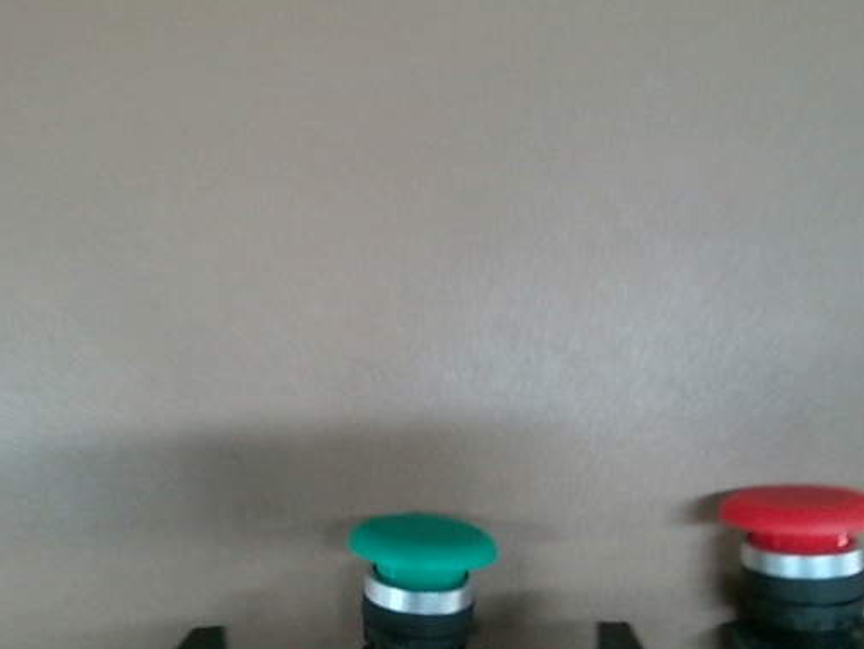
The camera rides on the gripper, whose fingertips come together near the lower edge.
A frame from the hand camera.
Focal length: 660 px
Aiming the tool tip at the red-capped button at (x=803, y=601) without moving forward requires 9.5 cm to the right and 1.1 cm up.
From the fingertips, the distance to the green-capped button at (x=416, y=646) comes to 0.2 cm.
